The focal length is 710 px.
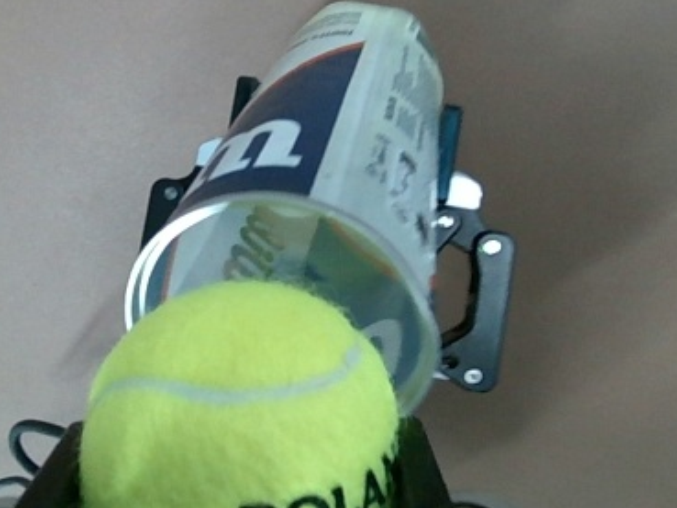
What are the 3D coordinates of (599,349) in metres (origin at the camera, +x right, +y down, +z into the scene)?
(0.150, 0.054, 0.427)

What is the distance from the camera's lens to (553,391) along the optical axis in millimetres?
448

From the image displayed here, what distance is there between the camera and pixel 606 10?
12.73 inches

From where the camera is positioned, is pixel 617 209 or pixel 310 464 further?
pixel 617 209

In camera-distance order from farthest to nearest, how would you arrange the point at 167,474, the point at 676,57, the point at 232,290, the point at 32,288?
1. the point at 32,288
2. the point at 676,57
3. the point at 232,290
4. the point at 167,474

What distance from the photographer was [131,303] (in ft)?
0.562

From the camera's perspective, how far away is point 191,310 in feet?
0.452

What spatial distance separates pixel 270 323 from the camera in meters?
0.134

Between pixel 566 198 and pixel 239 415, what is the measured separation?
0.295m

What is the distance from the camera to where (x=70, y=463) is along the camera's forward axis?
0.137 meters

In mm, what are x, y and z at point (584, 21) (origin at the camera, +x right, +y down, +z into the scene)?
(113, -108, 327)

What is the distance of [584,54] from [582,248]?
0.356ft

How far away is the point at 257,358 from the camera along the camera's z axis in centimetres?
12.8

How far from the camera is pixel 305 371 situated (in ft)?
0.422

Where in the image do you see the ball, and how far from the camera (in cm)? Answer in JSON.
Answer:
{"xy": [241, 453], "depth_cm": 11.8}

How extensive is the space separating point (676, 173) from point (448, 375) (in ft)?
0.571

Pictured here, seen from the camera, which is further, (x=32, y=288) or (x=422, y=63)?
(x=32, y=288)

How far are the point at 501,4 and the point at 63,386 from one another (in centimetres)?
36.7
